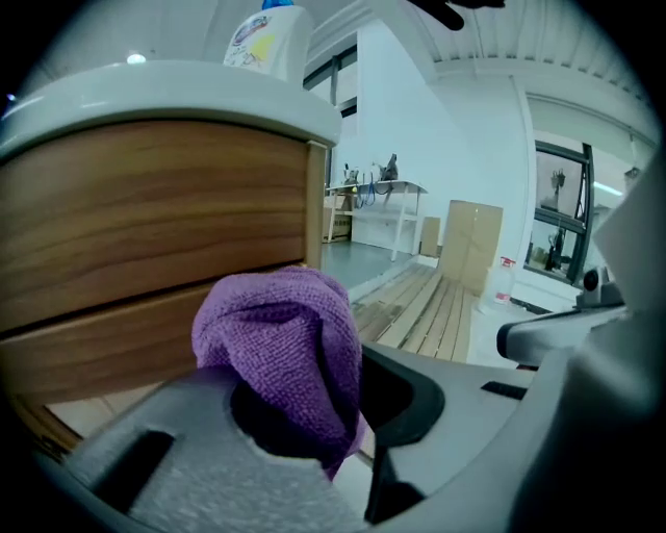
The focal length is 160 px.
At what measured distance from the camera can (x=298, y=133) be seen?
68 mm

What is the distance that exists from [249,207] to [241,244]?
1.8cm

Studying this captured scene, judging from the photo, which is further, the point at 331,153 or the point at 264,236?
the point at 331,153

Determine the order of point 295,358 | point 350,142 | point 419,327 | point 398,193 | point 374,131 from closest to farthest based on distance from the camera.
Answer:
1. point 295,358
2. point 419,327
3. point 398,193
4. point 374,131
5. point 350,142

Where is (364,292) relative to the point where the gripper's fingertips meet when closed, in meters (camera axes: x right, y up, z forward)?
(0.204, -0.123, 0.895)

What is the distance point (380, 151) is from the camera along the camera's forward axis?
1.958 metres

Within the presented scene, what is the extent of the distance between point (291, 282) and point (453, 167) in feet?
7.473

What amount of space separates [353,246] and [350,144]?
2.158 m

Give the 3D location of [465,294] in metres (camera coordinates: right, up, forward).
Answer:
(1.341, -0.293, 1.294)

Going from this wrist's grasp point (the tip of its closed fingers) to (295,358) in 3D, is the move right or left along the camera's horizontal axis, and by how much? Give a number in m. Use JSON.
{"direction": "left", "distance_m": 0.021}

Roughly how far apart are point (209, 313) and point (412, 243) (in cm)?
202.3

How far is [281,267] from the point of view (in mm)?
89

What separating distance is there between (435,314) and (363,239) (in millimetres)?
1530

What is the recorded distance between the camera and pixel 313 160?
82 mm

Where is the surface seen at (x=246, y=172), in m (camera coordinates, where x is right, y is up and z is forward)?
(-0.039, 0.042, 0.061)

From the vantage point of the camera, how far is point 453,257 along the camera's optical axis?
1594 millimetres

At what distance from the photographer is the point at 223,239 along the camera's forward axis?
0.062 metres

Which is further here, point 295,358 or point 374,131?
point 374,131

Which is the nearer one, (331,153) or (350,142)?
(350,142)

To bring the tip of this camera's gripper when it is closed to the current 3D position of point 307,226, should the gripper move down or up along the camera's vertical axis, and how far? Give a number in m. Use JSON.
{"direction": "up", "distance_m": 0.077}

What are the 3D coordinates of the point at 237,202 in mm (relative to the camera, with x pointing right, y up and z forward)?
(-43, 28, 62)

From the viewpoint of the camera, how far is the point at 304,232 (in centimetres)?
9.3

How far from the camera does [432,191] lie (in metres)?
1.644

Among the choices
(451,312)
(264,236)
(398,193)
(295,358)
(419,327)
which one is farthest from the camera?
(398,193)

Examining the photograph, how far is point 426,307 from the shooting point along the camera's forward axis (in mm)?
1004

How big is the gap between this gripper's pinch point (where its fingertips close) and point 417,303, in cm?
103.3

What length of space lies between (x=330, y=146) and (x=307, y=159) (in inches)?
0.80
